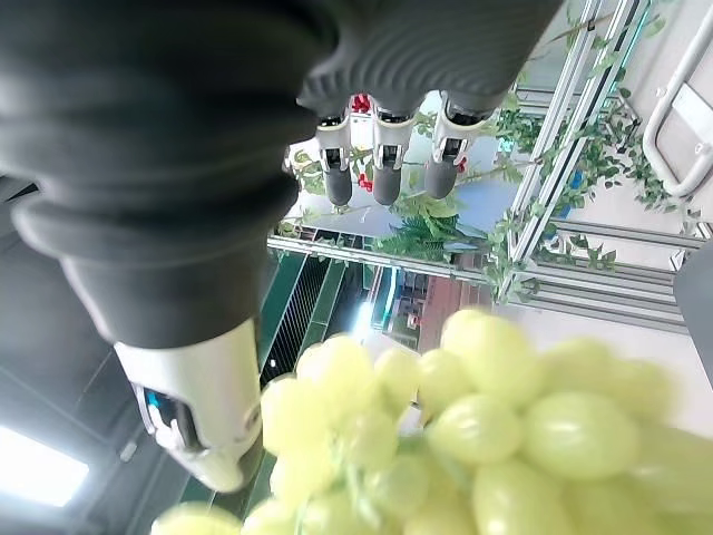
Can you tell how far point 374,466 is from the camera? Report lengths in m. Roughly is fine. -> 0.10m.
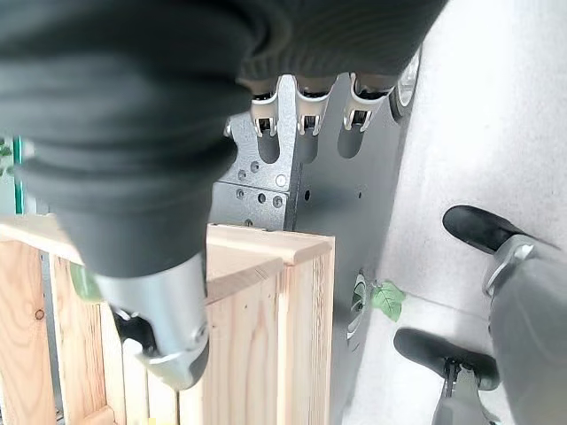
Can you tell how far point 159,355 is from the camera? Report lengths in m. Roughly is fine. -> 0.08m.
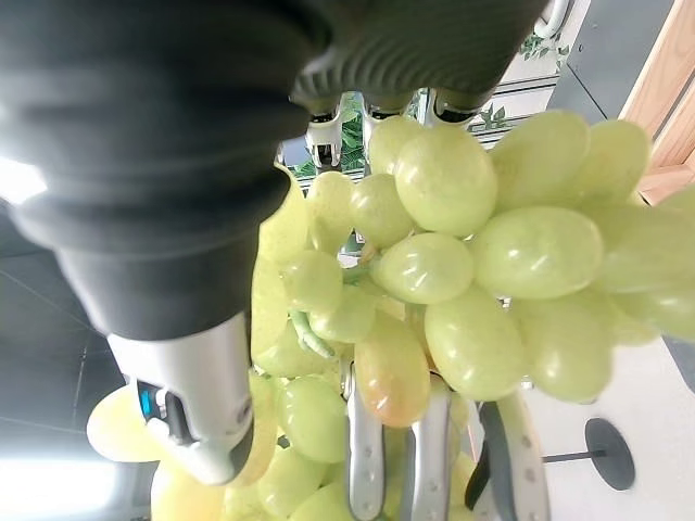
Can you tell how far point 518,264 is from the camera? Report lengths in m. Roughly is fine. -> 0.08m.
